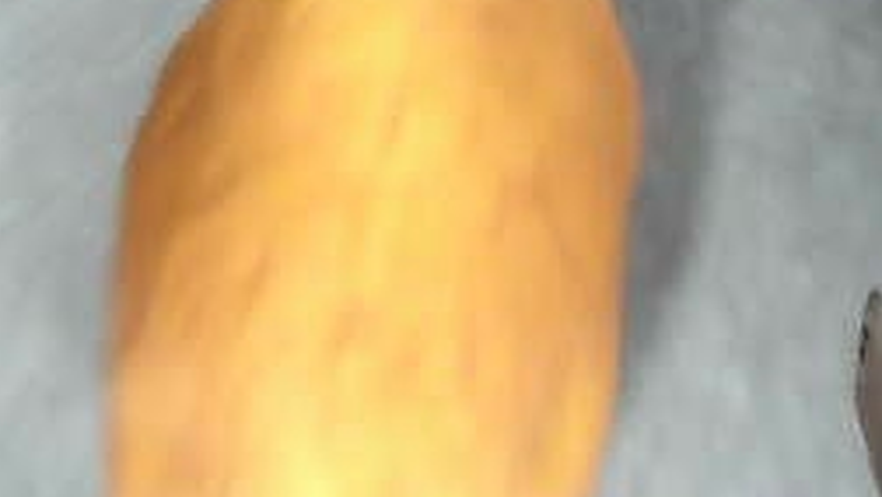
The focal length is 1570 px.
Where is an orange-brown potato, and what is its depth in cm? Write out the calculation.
Pixel: (390, 138)
Opposite edges: (117, 289), (619, 339)
Size in pixels = √((619 − 117)² + (339 − 289)²) = 504 px
Real size ≈ 5.3 cm
Depth = focal length × real size ÷ size in pixels = 1570 × 5.3 ÷ 504 = 16.5 cm
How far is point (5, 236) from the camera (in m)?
0.22
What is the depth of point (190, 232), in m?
0.16
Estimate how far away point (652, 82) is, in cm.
21.4
